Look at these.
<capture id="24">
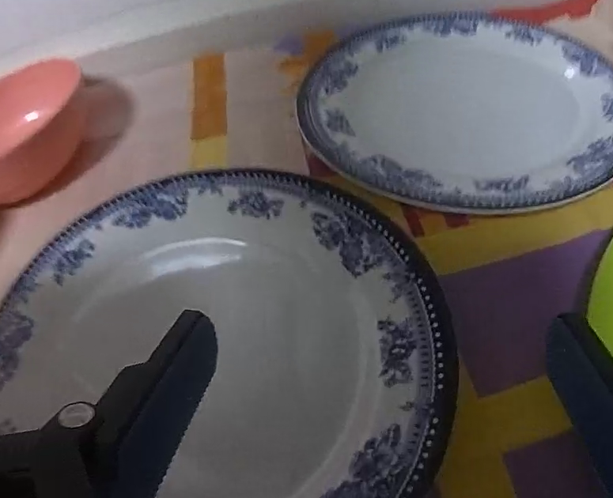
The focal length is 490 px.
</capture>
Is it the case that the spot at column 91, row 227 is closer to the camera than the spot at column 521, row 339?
nope
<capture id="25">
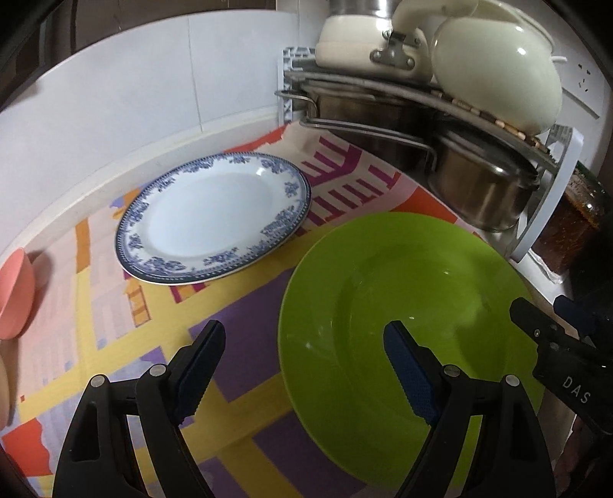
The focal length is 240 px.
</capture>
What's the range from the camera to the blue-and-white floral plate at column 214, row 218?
21.9 cm
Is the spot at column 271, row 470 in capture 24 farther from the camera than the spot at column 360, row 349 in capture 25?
yep
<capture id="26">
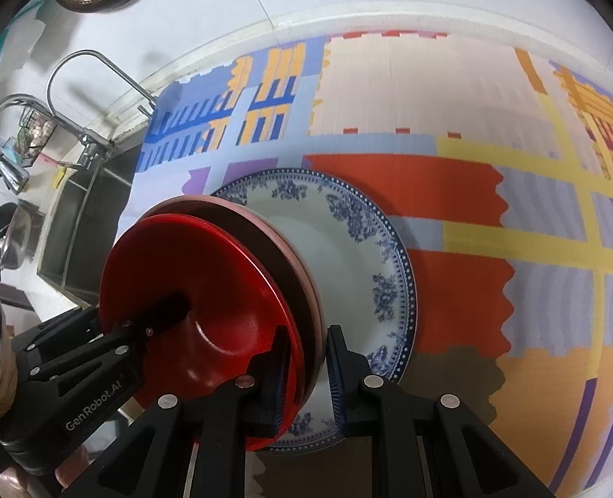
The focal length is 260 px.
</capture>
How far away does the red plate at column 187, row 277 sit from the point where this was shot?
14.5 cm
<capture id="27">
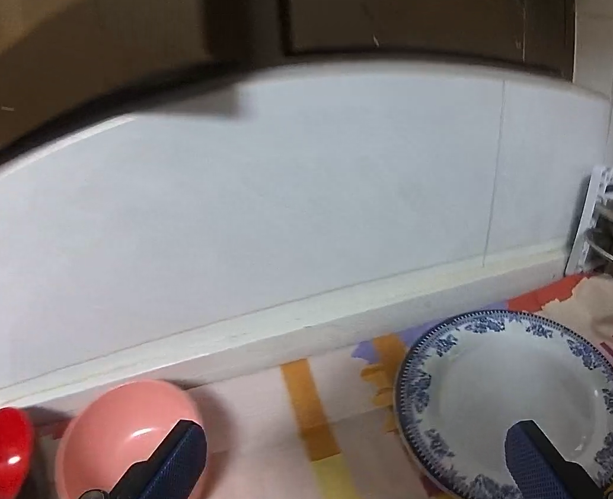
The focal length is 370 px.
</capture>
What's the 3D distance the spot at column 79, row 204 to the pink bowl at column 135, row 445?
19.1 cm
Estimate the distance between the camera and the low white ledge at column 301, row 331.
31.1 cm
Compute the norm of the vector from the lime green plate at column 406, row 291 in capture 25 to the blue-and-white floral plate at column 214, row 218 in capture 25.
18.6 cm
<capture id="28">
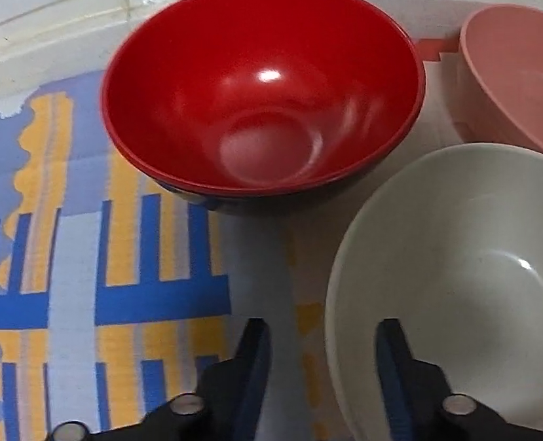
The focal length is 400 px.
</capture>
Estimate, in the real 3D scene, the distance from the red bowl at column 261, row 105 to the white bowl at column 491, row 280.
13.1 cm
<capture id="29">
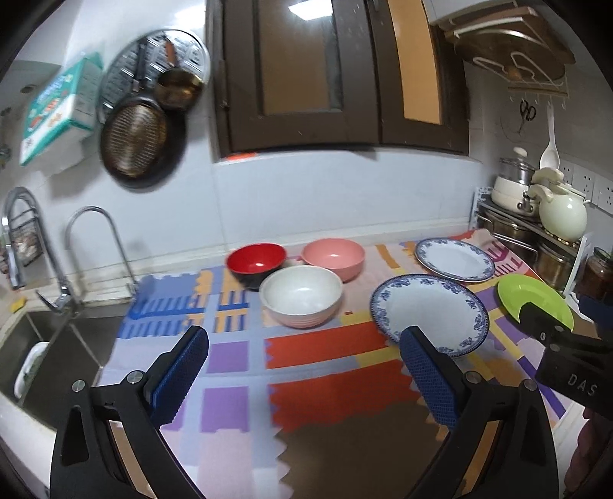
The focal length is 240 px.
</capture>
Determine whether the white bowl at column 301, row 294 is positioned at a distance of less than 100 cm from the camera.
yep
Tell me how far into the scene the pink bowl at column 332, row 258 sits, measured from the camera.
51.0 cm
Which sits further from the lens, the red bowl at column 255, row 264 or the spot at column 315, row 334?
the red bowl at column 255, row 264
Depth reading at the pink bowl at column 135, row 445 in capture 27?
24.3 cm
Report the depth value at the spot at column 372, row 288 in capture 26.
15.5 cm
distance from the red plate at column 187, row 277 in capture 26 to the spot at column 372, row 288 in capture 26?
11.5 cm
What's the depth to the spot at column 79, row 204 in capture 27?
22.7 cm
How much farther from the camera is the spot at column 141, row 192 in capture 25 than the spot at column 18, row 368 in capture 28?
9.3 cm
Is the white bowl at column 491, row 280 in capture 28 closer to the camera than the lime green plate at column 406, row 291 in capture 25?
yep
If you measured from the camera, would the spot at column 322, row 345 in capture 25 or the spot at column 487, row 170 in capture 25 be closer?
the spot at column 322, row 345 in capture 25
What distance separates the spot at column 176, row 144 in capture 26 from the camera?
31.5 cm
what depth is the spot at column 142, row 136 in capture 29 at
33.5 cm
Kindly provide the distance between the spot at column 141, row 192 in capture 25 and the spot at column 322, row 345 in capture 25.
28.2 cm
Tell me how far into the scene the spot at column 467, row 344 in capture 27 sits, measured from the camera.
30.7 cm
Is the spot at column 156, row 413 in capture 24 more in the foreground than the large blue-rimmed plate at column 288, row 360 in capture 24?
yep
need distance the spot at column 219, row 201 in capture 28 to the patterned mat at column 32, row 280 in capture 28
11.9 cm
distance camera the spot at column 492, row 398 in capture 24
16.9 cm
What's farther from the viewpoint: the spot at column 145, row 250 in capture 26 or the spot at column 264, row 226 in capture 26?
the spot at column 145, row 250 in capture 26
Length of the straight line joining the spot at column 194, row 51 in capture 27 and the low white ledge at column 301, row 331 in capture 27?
23.6 cm
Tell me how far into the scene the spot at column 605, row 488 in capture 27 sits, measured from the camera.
14.9 cm
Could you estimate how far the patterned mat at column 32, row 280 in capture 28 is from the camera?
17.0 cm
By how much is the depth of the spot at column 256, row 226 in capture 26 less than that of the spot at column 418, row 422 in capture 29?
10.0 cm
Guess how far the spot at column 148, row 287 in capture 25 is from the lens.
16.8 cm
